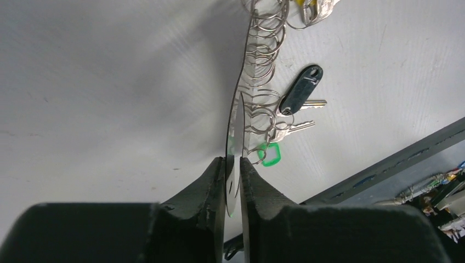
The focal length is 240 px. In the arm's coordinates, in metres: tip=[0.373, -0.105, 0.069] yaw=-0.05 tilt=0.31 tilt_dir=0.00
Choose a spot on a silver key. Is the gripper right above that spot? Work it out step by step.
Silver key: at (281, 133)
Going straight down, the gripper lands at: (211, 103)
Gap right in the picture ≈ 0.069 m
Gap up in the picture ≈ -0.060 m
Picture right, in the arm's axes = (cos(yaw), sin(yaw)) = (cos(-0.05), sin(-0.05)) = (0.999, -0.050)
Picture up, in the arm's axes = (-sin(yaw), cos(yaw)) = (0.050, 0.999)
Move = gap right × picture right + gap up × picture up = 0.069 × (0.999, -0.050) + (-0.060) × (0.050, 0.999) = (0.066, -0.063) m
Target = tip + move = (0.373, -0.105) + (0.066, -0.063) = (0.439, -0.168) m
Length of the move = √(0.066² + (-0.063)²) = 0.091 m
Lined up (within 0.02 m)? 0.091 ≥ 0.02, so no
